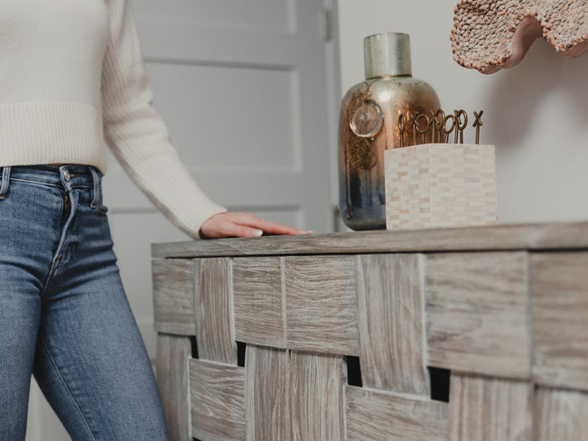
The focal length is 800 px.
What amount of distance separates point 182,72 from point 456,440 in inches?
57.1

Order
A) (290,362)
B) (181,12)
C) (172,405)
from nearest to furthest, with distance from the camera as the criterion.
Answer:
(290,362) → (172,405) → (181,12)

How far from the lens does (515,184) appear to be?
1044mm

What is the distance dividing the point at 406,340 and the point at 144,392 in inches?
17.4

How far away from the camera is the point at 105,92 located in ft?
4.06

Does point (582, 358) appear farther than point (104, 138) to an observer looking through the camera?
No

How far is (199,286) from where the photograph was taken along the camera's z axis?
1.14m

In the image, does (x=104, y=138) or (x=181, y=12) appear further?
(x=181, y=12)

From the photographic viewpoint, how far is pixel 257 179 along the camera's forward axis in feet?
6.82

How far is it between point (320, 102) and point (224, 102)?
291 mm

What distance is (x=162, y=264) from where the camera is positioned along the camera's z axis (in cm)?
123

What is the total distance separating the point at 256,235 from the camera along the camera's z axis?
108 cm

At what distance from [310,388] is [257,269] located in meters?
0.17

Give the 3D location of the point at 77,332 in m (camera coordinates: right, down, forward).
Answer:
(-0.29, 0.15, 1.06)

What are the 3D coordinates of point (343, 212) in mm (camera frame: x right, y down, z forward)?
(66, -10, 1073)

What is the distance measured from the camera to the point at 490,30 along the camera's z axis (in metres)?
0.97

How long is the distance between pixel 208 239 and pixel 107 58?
321 millimetres

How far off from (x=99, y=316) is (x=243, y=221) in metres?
0.23

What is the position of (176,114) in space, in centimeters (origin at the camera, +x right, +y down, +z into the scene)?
(-29, -26, 198)

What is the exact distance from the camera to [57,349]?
1058 mm

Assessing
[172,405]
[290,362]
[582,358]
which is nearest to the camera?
[582,358]

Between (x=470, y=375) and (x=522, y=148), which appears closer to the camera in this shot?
(x=470, y=375)

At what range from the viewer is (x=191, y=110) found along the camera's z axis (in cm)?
199
